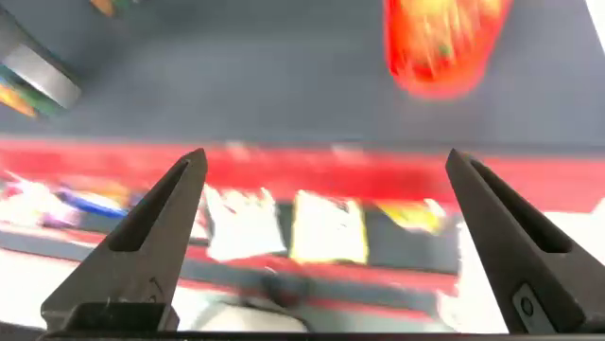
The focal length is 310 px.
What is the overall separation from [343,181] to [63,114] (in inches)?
10.77

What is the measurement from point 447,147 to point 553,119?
0.065 metres

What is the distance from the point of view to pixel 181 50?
0.300 metres

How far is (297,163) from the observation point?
233 mm

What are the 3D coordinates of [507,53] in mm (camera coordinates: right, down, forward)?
(147, -82, 218)

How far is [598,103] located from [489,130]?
2.54 inches

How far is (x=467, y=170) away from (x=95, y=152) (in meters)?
0.290

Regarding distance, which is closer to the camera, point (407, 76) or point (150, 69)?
point (407, 76)

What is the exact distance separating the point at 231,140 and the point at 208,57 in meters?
0.101

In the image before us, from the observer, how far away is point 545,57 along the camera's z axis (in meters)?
0.210

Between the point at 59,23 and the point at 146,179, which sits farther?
the point at 59,23

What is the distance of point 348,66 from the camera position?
244 millimetres

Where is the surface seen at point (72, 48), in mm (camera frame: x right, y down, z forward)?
(-260, -137, 348)

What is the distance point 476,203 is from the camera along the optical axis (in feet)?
0.323

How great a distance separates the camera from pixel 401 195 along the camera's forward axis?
9.12 inches

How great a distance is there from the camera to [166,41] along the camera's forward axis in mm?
312

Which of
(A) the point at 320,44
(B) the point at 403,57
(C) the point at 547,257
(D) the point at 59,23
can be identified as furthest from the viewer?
(D) the point at 59,23

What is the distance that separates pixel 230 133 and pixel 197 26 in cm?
14.8

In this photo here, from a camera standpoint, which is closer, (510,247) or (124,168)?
(510,247)

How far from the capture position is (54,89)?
294 mm

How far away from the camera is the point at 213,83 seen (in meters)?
0.269

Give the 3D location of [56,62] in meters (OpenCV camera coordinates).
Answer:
(-0.243, -0.105, 0.303)

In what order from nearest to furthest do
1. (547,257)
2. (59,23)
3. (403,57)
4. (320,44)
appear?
(547,257)
(403,57)
(320,44)
(59,23)
